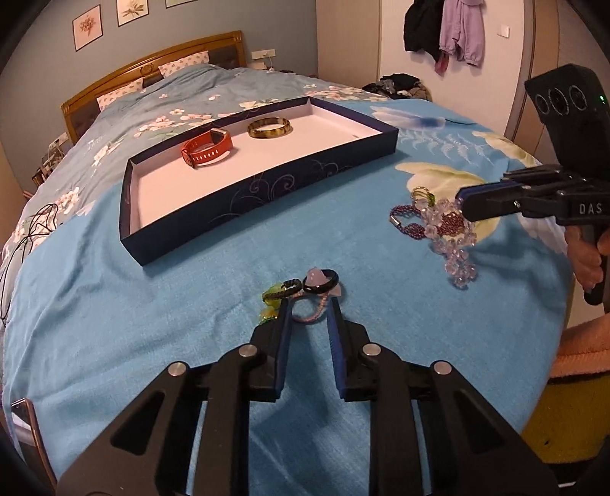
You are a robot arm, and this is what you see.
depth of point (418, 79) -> 127.1 centimeters
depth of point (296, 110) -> 33.6 centimeters
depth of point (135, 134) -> 49.9 centimeters
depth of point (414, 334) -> 11.9 centimeters
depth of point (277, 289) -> 13.7 centimeters
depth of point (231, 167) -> 24.1 centimeters
